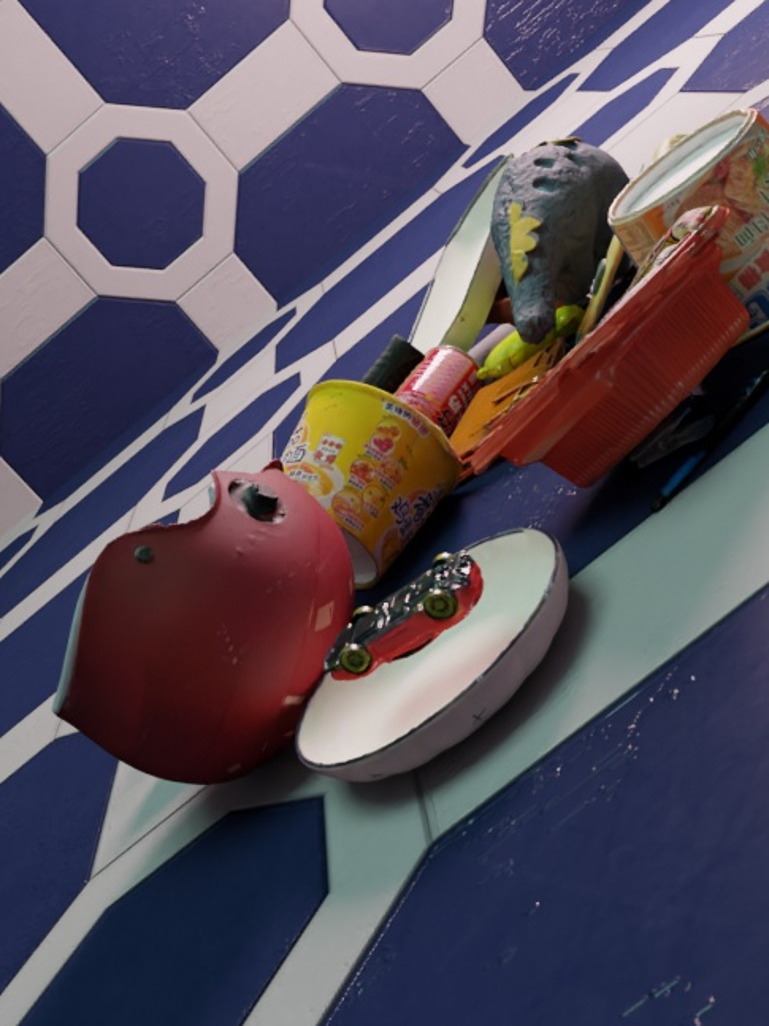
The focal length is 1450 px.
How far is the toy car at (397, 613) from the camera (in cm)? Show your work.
Endpoints: (326, 671), (480, 568)
Actual size ~ 10.4 cm
Apparent size = sqrt((480 - 326)**2 + (671 - 568)**2) = 185 px
Distance = focal length * actual size / apparent size = 1450 * 10.4 / 185 = 81.5 cm
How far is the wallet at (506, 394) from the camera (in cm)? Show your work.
Endpoints: (551, 340), (464, 478)
Actual size ~ 13.1 cm
Apparent size = sqrt((551 - 464)**2 + (478 - 340)**2) = 163 px
Distance = focal length * actual size / apparent size = 1450 * 13.1 / 163 = 116.5 cm
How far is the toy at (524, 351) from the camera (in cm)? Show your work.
Endpoints: (478, 373), (584, 310)
Actual size ~ 10.7 cm
Apparent size = sqrt((584 - 478)**2 + (373 - 310)**2) = 123 px
Distance = focal length * actual size / apparent size = 1450 * 10.7 / 123 = 126.1 cm
